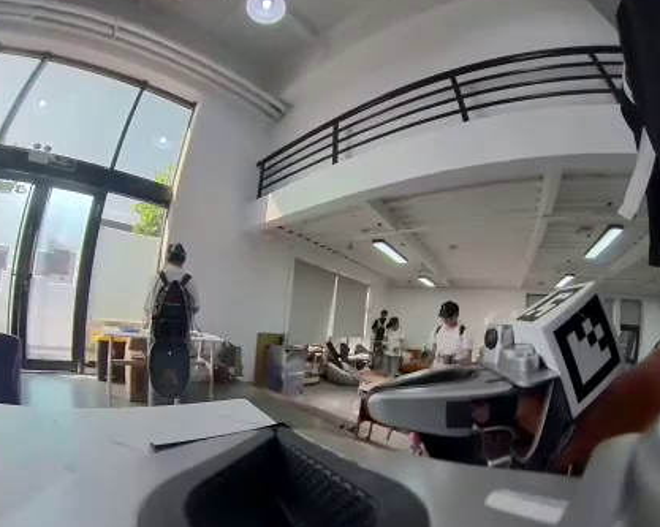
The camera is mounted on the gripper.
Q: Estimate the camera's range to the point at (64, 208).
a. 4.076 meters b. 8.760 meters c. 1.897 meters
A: c.
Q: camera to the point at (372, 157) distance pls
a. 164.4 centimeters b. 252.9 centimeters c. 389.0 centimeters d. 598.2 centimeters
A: b.
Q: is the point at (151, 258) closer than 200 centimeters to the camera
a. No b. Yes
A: a.
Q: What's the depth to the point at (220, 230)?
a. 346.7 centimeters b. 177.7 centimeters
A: a.
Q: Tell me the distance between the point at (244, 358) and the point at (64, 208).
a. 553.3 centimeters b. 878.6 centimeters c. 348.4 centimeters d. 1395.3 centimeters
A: c.
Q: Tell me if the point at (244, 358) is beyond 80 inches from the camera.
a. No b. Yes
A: b.
